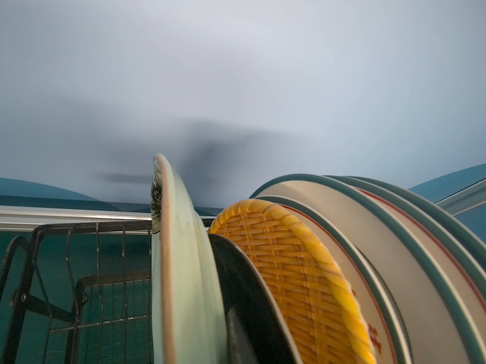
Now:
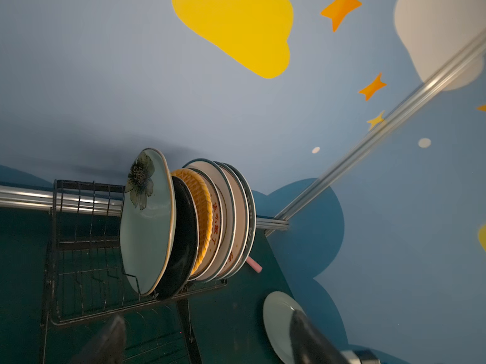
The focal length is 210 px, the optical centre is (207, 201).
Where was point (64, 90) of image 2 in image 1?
[47, 57]
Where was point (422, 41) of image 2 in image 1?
out of view
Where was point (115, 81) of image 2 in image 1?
[123, 19]
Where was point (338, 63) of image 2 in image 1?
out of view
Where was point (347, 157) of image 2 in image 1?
out of view
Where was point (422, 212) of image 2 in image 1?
out of view
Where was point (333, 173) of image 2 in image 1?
out of view
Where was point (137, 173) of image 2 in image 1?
[164, 213]
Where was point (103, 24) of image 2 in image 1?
out of view
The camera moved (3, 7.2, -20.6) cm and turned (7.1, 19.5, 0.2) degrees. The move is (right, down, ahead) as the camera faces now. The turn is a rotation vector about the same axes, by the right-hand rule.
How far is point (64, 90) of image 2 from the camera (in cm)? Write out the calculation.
Match in image 1: (47, 57)
Lens distortion: small, but non-square pixels can throw off triangulation
Depth ≈ 35.7 cm
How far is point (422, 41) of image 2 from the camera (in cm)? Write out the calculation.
Match in image 1: out of view, so can't triangulate
Depth ≈ 49.0 cm
